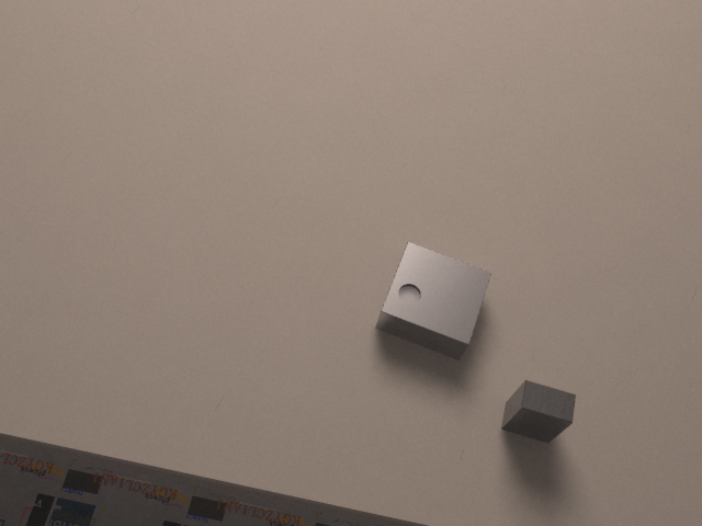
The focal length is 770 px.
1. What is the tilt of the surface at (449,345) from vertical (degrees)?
0 degrees
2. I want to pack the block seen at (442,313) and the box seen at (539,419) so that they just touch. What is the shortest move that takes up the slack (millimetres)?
52 mm
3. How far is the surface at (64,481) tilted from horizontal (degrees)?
0 degrees
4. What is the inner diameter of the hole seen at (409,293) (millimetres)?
19 mm
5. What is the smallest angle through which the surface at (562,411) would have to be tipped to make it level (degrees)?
0 degrees
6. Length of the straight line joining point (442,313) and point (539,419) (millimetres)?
114 mm
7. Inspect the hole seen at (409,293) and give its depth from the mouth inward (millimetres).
4 mm
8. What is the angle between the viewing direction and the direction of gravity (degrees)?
29 degrees
